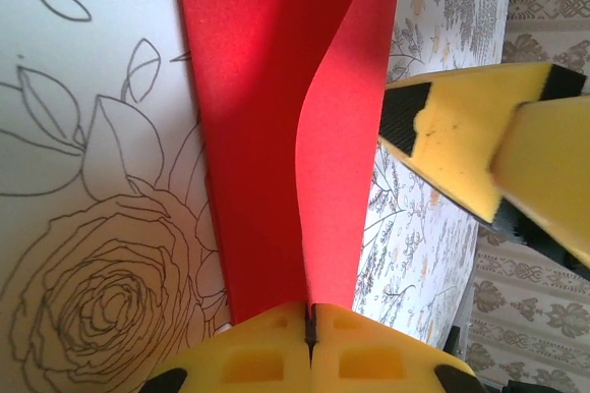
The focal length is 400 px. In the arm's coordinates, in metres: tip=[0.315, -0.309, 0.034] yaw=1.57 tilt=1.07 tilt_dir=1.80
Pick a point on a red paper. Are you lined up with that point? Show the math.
Red paper: pixel (289, 11)
Spot straight below the gripper: (248, 302)
Offset right in the picture ~ 0.006 m
Offset up in the picture ~ 0.071 m
Picture right, in the arm's axes = (cos(yaw), sin(yaw)) = (cos(1.57), sin(1.57)) = (0.001, 1.000)
Picture up, in the arm's axes = (-sin(yaw), cos(yaw)) = (-1.000, 0.001)
Move = offset right * picture right + offset up * picture up = 0.006 * (0.001, 1.000) + 0.071 * (-1.000, 0.001) = (-0.071, 0.006) m
Goal = tip + move = (0.315, -0.309) + (-0.071, 0.006) = (0.244, -0.303) m
Distance to move = sqrt((-0.071)**2 + 0.006**2) = 0.071 m
Lined up (within 0.02 m)? 0.071 >= 0.02, so no
